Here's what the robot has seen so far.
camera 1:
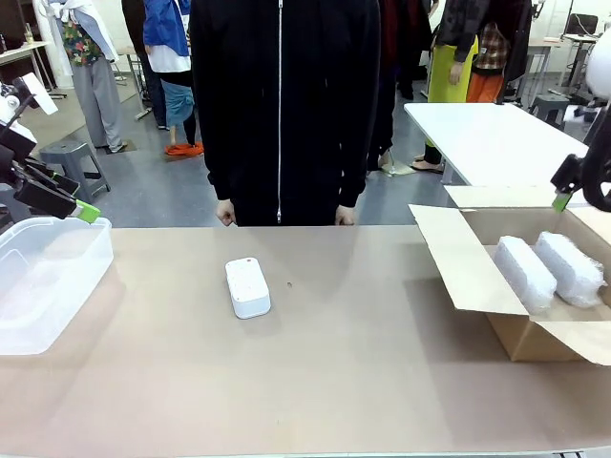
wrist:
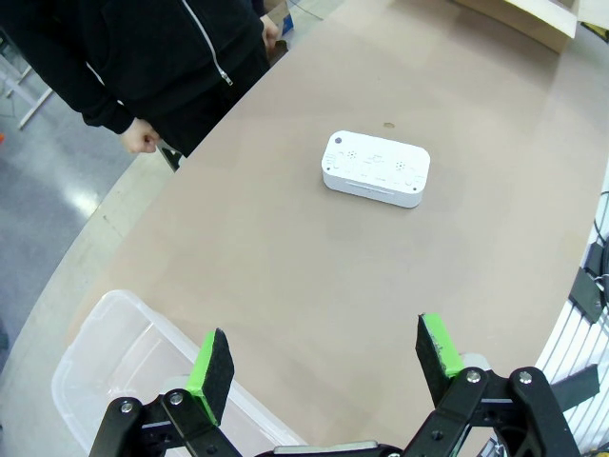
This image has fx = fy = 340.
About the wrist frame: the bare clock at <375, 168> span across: 8 centimetres
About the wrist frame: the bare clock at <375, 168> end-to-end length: 14 centimetres
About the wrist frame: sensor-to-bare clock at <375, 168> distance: 42 centimetres
